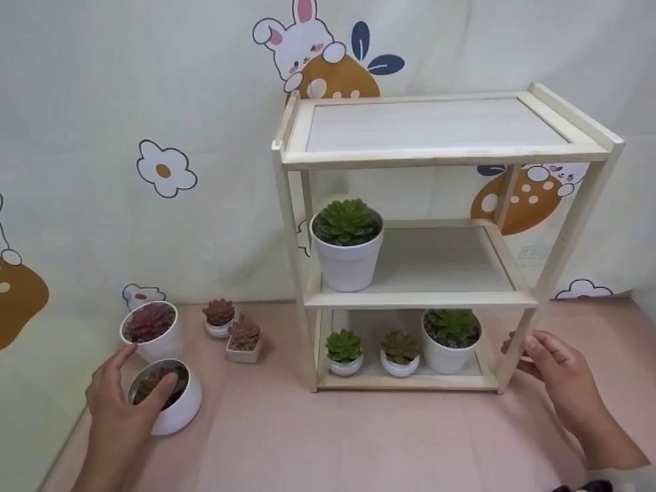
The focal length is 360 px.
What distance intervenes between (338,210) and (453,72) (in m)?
0.22

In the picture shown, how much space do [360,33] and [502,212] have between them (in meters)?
0.33

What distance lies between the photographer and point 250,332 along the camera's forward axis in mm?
606

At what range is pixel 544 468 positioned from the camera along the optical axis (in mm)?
487

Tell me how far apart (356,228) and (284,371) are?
34.3 cm

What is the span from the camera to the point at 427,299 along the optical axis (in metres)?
0.45

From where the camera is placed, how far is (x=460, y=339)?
52.7cm

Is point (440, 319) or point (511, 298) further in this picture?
point (440, 319)

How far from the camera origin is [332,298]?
1.503 ft

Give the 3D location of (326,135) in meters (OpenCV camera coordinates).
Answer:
(-0.001, -0.113, 0.364)

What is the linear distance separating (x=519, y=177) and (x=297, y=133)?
0.34 m

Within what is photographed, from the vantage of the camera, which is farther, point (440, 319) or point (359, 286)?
point (440, 319)

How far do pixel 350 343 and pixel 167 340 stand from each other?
1.175ft

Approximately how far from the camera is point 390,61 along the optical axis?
41.3 cm

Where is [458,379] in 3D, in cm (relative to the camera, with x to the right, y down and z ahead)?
(20.6, 20.9, 55.8)

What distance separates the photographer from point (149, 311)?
0.61m

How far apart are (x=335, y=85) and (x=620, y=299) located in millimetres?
697

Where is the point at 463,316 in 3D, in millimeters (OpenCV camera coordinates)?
(199, 103, 522)

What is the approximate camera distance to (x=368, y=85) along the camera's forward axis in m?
0.45

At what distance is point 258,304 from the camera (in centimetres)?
73.2
